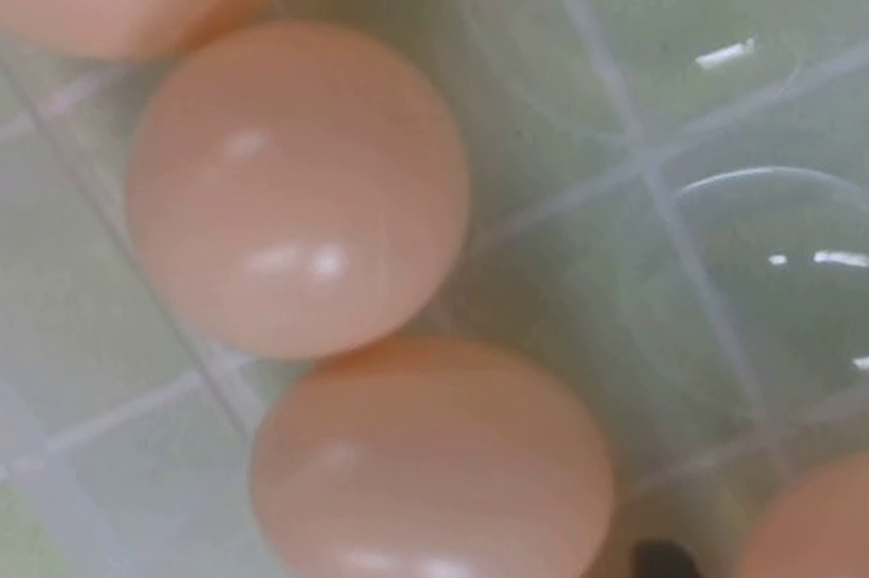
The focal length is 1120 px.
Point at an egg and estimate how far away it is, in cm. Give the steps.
Position in the image: (301, 201)
Edge pixels: (128, 190), (467, 190)
Span in pixels = 467 - 128 = 339 px
True span: about 4.4 cm
Depth = focal length * true span / span in pixels = 1120 * 4.4 / 339 = 14.5 cm
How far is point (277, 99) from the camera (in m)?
0.138
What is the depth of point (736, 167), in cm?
17.4
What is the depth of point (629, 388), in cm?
18.7
